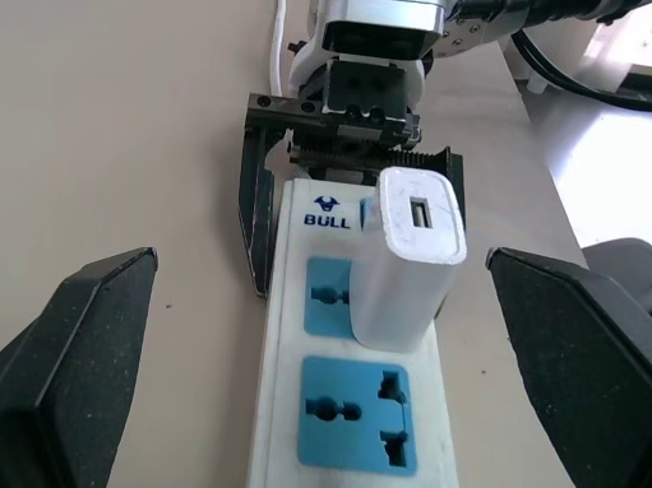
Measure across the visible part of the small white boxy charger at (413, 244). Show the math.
Physical size ≈ 5.7 cm
Edges: (384, 349), (433, 173)
Size in the image = √((433 − 384)² + (349 − 173)²) = 183 px
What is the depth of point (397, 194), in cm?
14.3
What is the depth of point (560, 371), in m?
0.079
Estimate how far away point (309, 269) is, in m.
0.180
